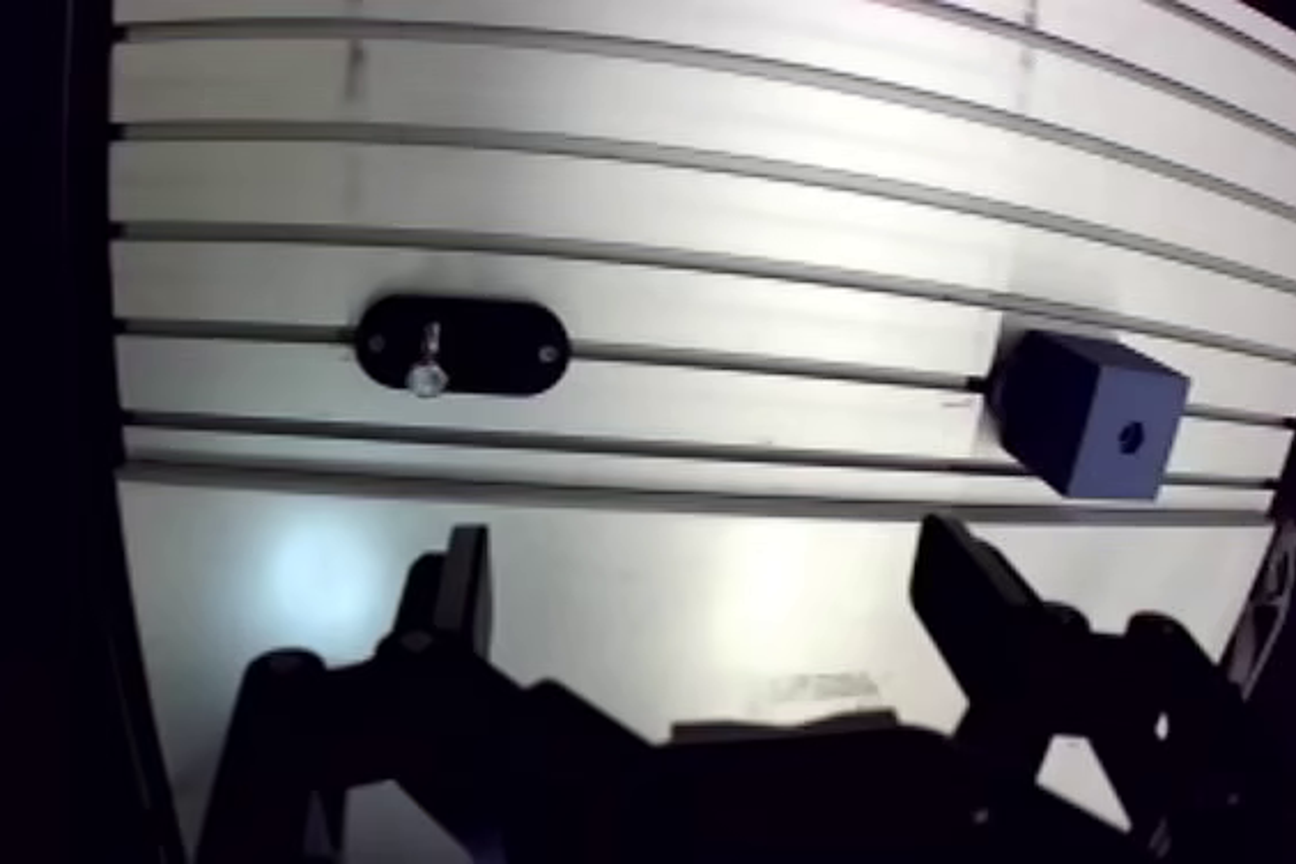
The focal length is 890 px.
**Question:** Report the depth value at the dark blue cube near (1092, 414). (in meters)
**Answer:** Approximately 0.393 m

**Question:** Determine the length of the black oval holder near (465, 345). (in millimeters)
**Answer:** Approximately 105 mm

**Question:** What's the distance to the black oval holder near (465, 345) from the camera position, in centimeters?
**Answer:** Approximately 41.9 cm

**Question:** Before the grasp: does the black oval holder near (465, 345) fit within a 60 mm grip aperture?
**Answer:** Yes

